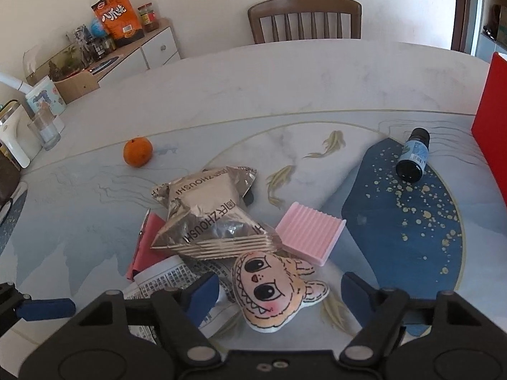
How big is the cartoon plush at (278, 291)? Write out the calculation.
True span ≈ 4.3 cm
Edge pixels: (252, 251), (295, 316)
Apparent span = √((295 − 252)² + (316 − 251)²) = 78 px
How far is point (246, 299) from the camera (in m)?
0.132
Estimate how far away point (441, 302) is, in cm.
7.5
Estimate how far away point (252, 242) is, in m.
0.180
